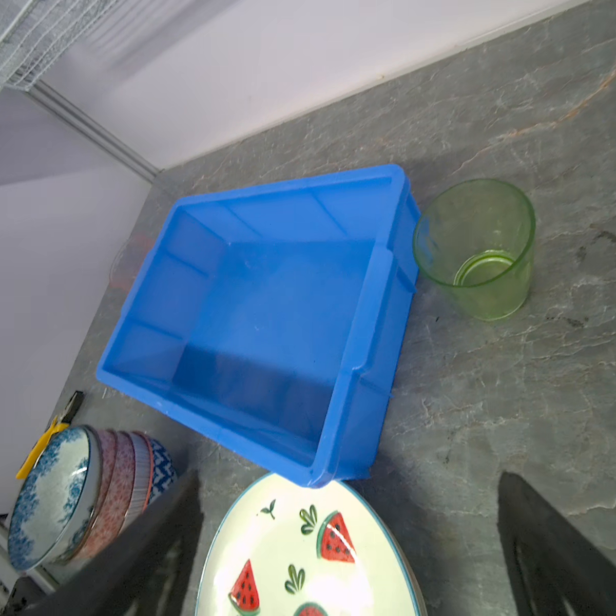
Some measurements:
Query: need to line up on the flowered plate at x=303, y=553, how much each way
Use centimeters. A rough figure will do.
Result: left 3 centimeters, down 21 centimeters
Query: Which way must you shift to be aligned with the blue bin at x=255, y=343: left or right?
Result: left
Query: How far does the arm still need to advance before the fingertips are even with the green cup at x=492, y=257? Use centimeters. A rough figure will do.
Result: 24 centimeters
Query: Gripper needs to go left or right to reach the green cup at x=492, y=257?
Result: right
Query: What is the projected distance from the fingertips to the flowered plate at x=303, y=553 along the approach direction? Use centimeters. A rough figure will do.
Result: 10 centimeters
